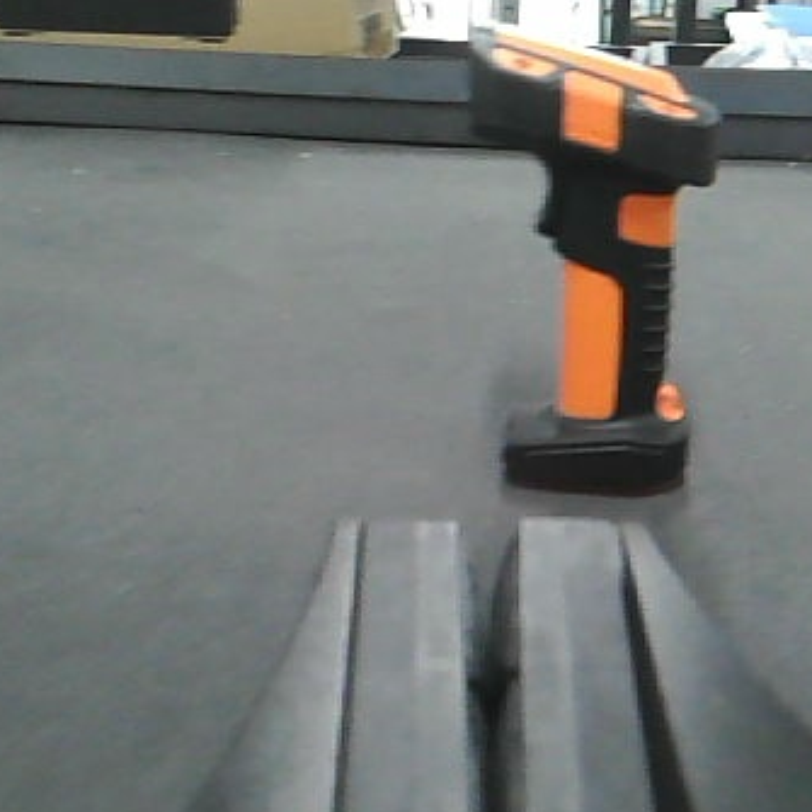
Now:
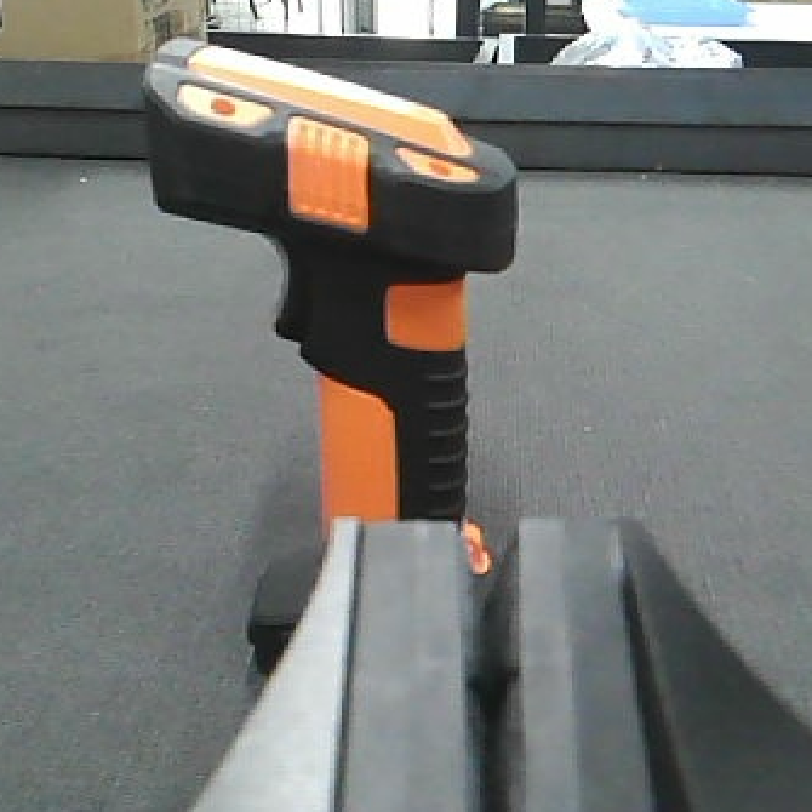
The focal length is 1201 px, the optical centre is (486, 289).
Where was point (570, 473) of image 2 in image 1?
[736, 377]
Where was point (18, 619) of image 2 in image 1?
[330, 443]
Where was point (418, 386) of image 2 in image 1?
[639, 272]
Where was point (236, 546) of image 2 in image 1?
[479, 409]
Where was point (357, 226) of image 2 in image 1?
[609, 148]
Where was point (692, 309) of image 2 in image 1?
out of view
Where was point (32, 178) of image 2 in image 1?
[264, 152]
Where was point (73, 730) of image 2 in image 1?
[385, 506]
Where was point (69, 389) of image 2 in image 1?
[330, 304]
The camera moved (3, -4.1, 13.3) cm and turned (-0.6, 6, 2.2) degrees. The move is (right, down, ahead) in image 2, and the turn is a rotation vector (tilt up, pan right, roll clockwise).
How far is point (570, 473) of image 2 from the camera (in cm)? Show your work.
Same point in image 1: (736, 377)
Lens distortion: small
Without the rotation = (736, 377) rotated by (0.6, -6, -2.2) degrees = (610, 356)
Disparity in y = 356 - 473 = -117 px
Pixels from centre = 356 - 289 = 67 px
Depth = (focal length * move down - pixels from centre * move ahead) / disparity = (1201 * (-4.1) - 67 * 13.3) / (-117) = (-4924.1 - 891.1) / (-117) = -5815.2 / (-117) = 49.7 cm
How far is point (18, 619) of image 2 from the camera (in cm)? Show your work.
Same point in image 1: (330, 443)
Lens distortion: small
Without the rotation = (330, 443) rotated by (0.6, -6, -2.2) degrees = (206, 441)
Disparity in x = 206 - 18 = 188 px
Pixels from centre = 206 - 486 = -280 px
Depth = (focal length * move right - pixels from centre * move ahead) / disparity = (1201 * 3 - (-280) * 13.3) / 188 = (3603 - (-3724)) / 188 = 7327 / 188 = 39.0 cm
